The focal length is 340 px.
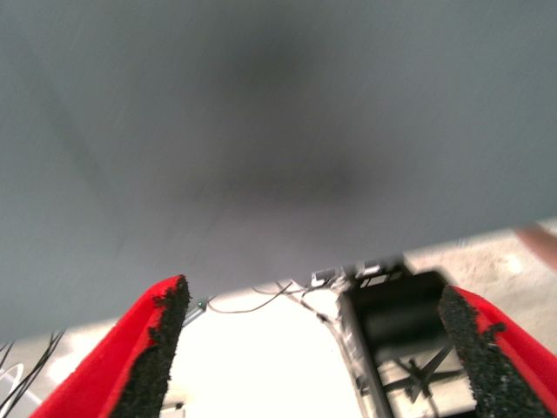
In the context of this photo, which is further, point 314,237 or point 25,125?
point 314,237

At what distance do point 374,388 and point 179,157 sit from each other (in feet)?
1.26

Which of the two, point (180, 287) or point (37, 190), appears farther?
point (37, 190)

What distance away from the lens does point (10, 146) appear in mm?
158

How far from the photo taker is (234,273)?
22.2 cm

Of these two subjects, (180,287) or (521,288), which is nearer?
(180,287)

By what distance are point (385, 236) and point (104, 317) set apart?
19.7cm

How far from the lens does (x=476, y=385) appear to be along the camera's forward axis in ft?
0.25

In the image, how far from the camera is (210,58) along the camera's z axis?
14.9 centimetres

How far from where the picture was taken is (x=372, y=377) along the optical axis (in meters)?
0.42

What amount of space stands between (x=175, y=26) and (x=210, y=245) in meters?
0.12

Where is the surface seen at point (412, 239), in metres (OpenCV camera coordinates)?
(0.085, 0.018, 0.226)

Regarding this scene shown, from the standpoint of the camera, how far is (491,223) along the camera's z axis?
22.7cm

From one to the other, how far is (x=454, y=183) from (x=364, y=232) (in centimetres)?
6.2

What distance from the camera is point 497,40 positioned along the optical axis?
16.1 cm

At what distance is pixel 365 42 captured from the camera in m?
0.15

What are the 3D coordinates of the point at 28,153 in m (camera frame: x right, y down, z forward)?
(-0.123, -0.028, 0.161)

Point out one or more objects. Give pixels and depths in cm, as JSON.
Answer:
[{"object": "dark stand", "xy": [392, 323], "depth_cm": 48.8}]
